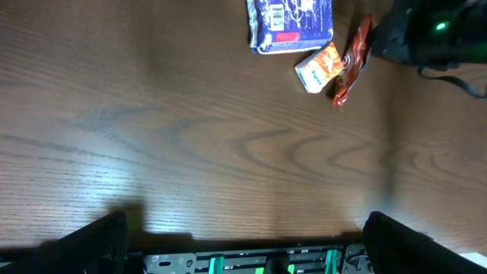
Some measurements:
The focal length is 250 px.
Q: Would the long orange-red wrapper remain out ahead of the end effector after it moves 0.66 m forward?
A: No
Q: Q: in the gripper's frame, how should the end effector translate to align with the long orange-red wrapper (m)?
A: 0.190 m to the right; 0.004 m up
